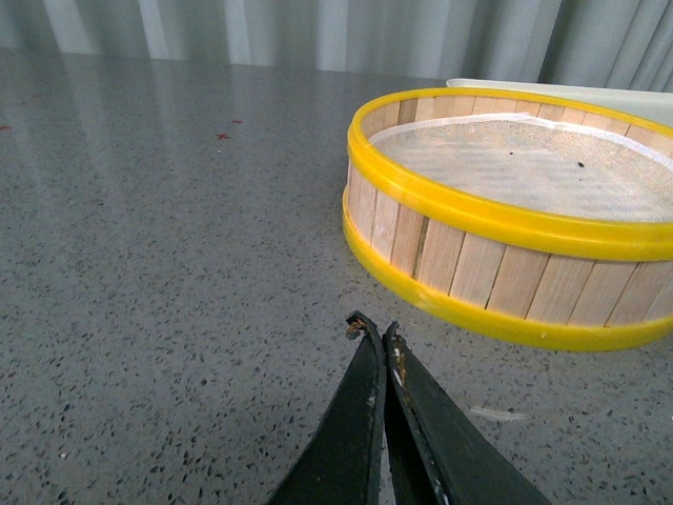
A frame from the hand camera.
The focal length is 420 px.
1. For this image, determine the depth of the surface at x=116, y=398. Give it in cm. A rough figure will do. Tell me briefly.
Roughly 17 centimeters.
2. Can you estimate how far the surface at x=482, y=281 is from the surface at x=94, y=156? Give it in cm. A rough figure will do. Tell me briefly.
Around 34 centimeters, point to point.
3. Can you tell how far the surface at x=531, y=226 is from the camera? Give it in cm. A rough figure will do. Tell me briefly.
17 centimeters, roughly.
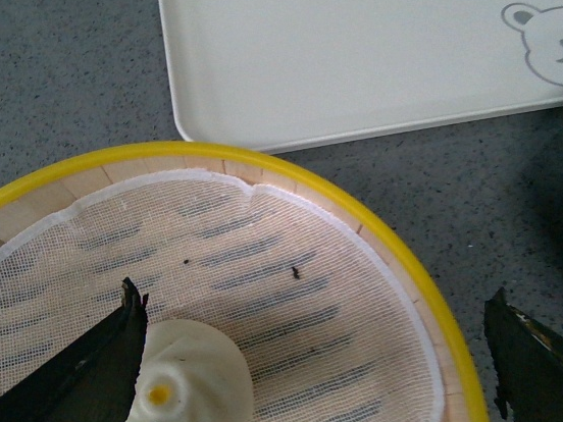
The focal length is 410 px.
4. For this image, determine the depth of the surface at x=112, y=169. Give it in cm. A rough figure will do. Tell me briefly.
Roughly 17 centimeters.
5. Can you estimate how far the surface at x=237, y=139 is from the surface at x=112, y=169? Give it in cm. A rough figure will do. Tell me briefly.
Around 9 centimeters, point to point.
6. Can you tell how far the surface at x=454, y=357 is from the camera? Give it in cm. A rough figure will do. Tell me briefly.
14 centimeters, roughly.
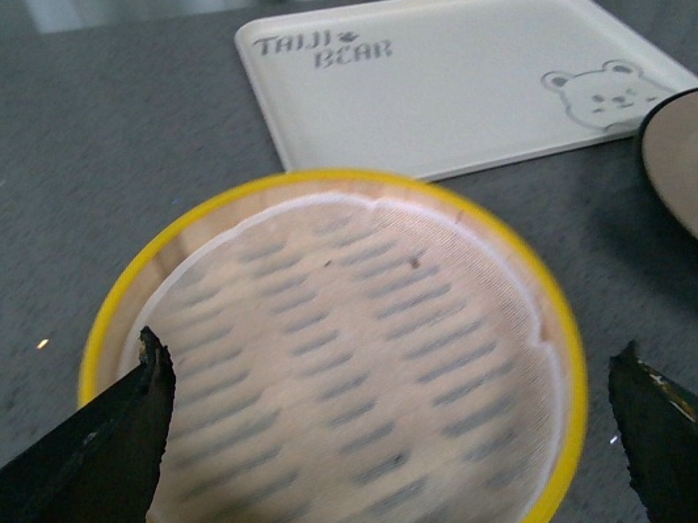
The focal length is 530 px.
7. For this image, determine the depth of the surface at x=655, y=462. Give it in cm. A rough figure will do. Tell me briefly.
Roughly 9 centimeters.
8. Can you estimate how far the surface at x=655, y=462 is from the surface at x=281, y=85? Give it in cm. A rough figure will do. Tell me briefly.
Around 44 centimeters, point to point.
9. Can you tell how far the surface at x=651, y=174 is from the camera? Give it in cm. A rough figure will do. Tell me briefly.
33 centimeters, roughly.
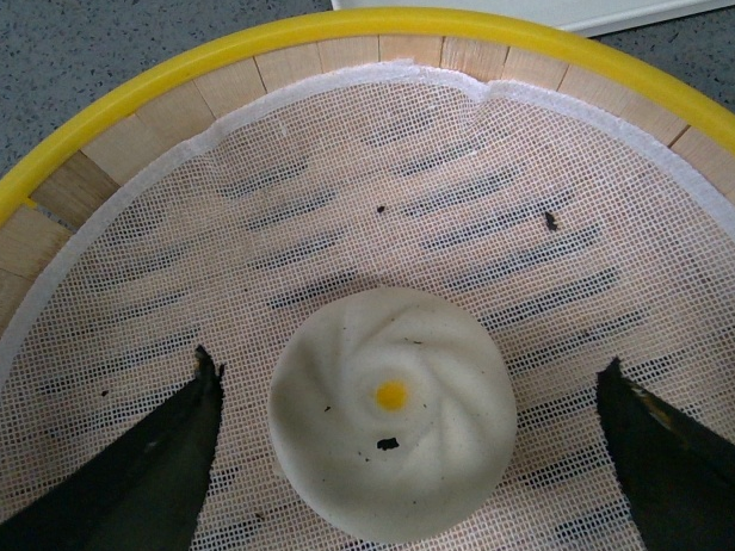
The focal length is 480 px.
10. For this image, determine the depth of the surface at x=60, y=415. Give it in cm. A rough figure will do. Tell me briefly.
Roughly 13 centimeters.
11. Can you estimate how far the surface at x=227, y=226 is from the surface at x=610, y=14? Give it in cm. A rough figure will do. Tell me briefly.
Around 18 centimeters, point to point.
12. Can you tell how far the surface at x=227, y=226 is from the camera? Give it in cm. A rough figure will do. Tell me briefly.
15 centimeters, roughly.
